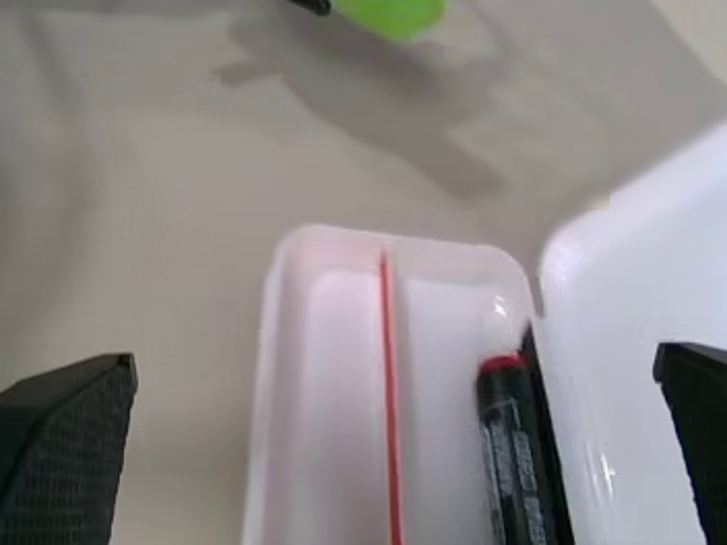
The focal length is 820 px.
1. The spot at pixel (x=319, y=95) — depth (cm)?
About 35.7 cm.
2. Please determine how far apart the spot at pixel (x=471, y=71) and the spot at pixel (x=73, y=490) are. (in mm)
Around 344 mm, point to point.
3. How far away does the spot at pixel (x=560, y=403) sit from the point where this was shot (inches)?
Depth: 9.4 in.
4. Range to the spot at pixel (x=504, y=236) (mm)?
312 mm.
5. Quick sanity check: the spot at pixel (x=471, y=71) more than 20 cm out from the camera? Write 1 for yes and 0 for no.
1
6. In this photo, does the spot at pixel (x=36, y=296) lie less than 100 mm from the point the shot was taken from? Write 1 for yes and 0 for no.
0
